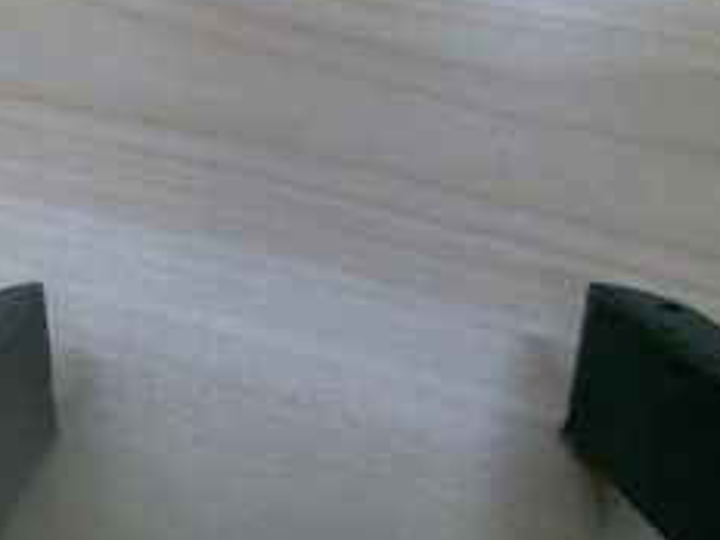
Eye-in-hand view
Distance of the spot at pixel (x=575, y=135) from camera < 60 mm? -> No
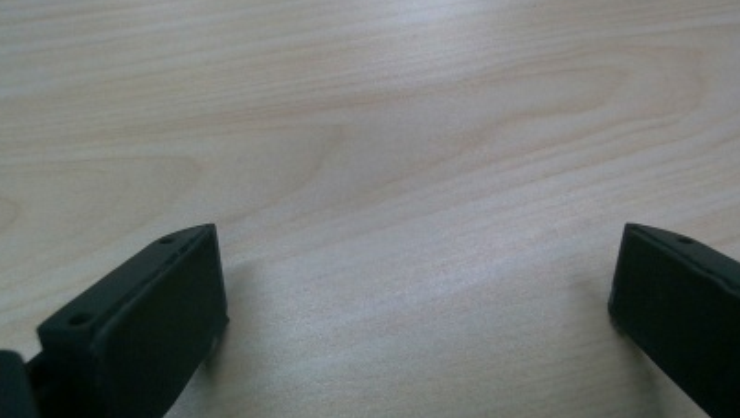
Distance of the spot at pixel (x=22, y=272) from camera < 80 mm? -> No
